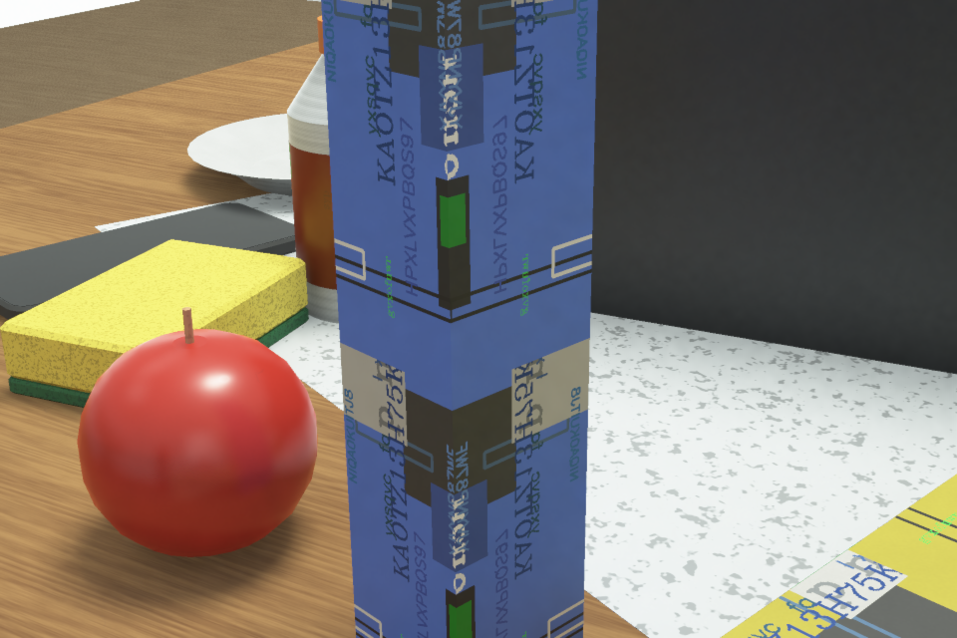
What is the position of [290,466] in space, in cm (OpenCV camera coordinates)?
(-5.2, 4.1, 36.9)

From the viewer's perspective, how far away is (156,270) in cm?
53.2

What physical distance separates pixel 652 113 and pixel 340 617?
0.817 ft

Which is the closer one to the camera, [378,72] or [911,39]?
[378,72]

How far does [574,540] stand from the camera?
32.8 centimetres

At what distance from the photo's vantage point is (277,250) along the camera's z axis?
24.65 inches

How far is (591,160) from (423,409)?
6.6 centimetres

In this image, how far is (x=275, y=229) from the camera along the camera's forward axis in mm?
641

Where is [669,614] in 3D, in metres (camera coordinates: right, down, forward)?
(0.051, 0.080, 0.357)

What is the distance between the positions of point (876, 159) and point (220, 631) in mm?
288

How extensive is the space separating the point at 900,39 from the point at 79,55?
16.296 ft

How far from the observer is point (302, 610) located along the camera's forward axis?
0.36m

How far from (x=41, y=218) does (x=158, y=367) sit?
36.0 centimetres

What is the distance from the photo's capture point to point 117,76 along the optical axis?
4687mm

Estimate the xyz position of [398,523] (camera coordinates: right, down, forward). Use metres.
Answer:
(-0.019, 0.048, 0.312)

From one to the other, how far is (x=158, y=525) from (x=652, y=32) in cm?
26.8

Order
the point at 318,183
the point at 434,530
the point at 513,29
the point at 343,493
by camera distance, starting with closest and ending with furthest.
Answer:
the point at 513,29 → the point at 434,530 → the point at 343,493 → the point at 318,183

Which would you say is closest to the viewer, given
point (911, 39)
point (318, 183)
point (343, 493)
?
point (343, 493)

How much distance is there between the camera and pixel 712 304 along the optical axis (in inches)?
20.99

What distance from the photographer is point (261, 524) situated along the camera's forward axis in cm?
37.1

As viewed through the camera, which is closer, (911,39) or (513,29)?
(513,29)

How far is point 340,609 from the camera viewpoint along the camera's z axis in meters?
0.36

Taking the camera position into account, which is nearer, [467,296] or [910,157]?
[467,296]
